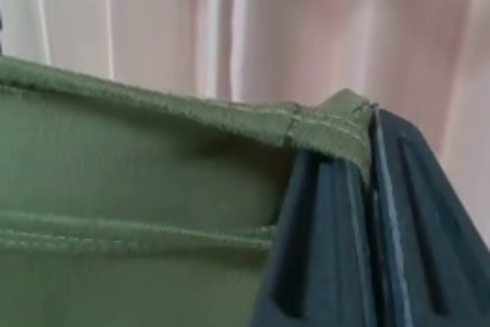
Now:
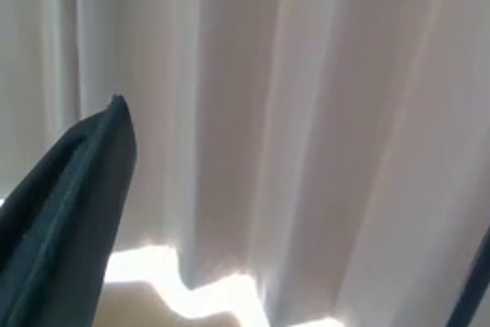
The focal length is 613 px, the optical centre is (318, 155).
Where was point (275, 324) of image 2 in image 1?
out of view
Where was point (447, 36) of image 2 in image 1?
out of view
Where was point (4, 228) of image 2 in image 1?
on the gripper
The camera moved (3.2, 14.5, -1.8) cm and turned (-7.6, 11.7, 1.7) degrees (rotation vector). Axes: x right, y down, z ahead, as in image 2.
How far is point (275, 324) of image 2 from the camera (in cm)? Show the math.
In image 1: out of view, so can't triangulate
Depth: about 101.4 cm
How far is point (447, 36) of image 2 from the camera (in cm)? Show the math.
In image 1: out of view, so can't triangulate
Depth: about 72.0 cm
